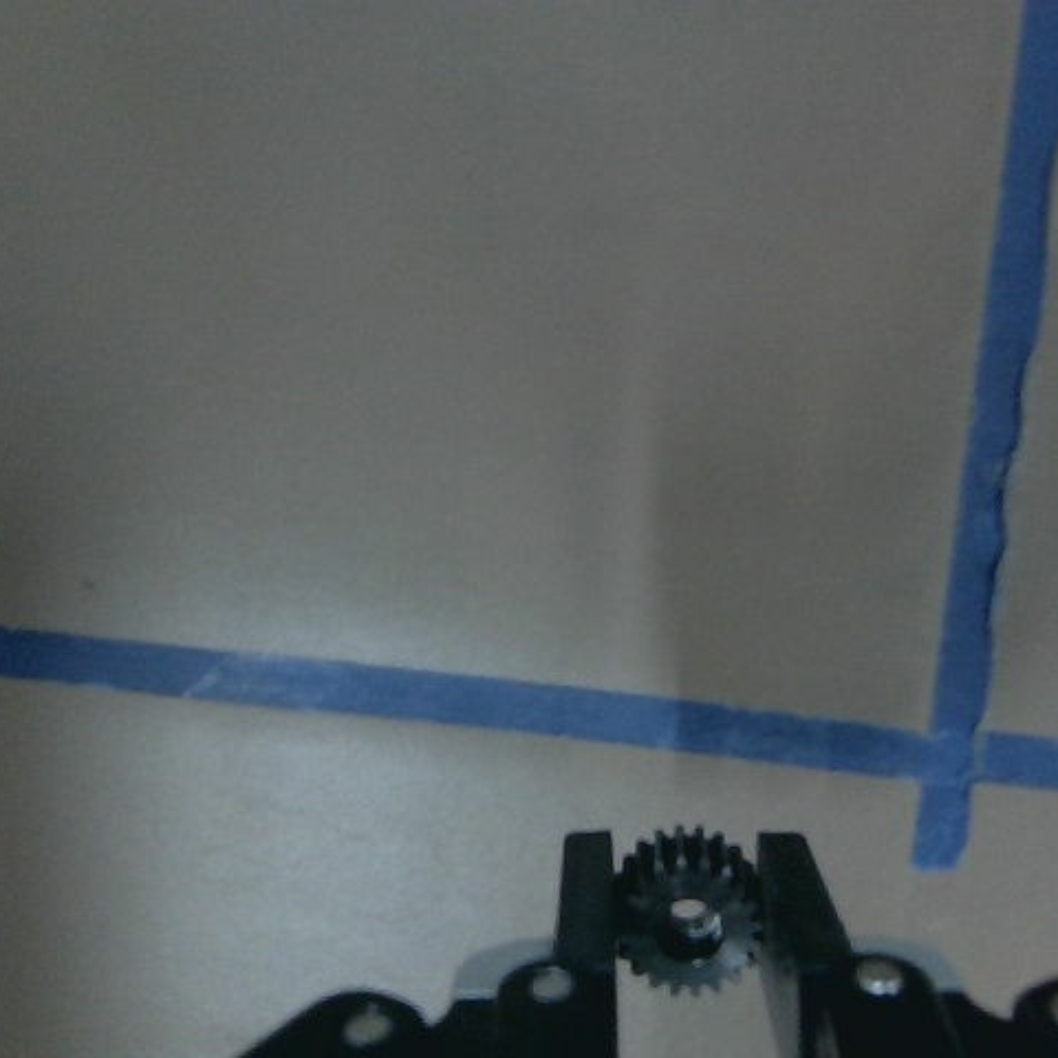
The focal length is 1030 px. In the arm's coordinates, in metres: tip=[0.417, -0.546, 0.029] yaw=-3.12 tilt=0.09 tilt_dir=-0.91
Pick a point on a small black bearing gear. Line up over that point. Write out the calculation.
Small black bearing gear: pixel (688, 909)
Where the gripper would land: (683, 898)
Gap right in the image ≈ 0.001 m
Gap up in the image ≈ 0.005 m
Image right, in the arm's axes = (cos(yaw), sin(yaw)) = (cos(-3.12), sin(-3.12)) = (-1.000, -0.022)
Image up, in the arm's axes = (-sin(yaw), cos(yaw)) = (0.022, -1.000)
Move = gap right · image right + gap up · image up = 0.001 · (-1.000, -0.022) + 0.005 · (0.022, -1.000) = (-0.001, -0.005) m
New position = tip + move = (0.417, -0.546) + (-0.001, -0.005) = (0.416, -0.551) m
Length of the move = √((-0.001)² + (-0.005)²) = 0.005 m
Already lined up (within 0.02 m)? 0.005 < 0.02, so yes
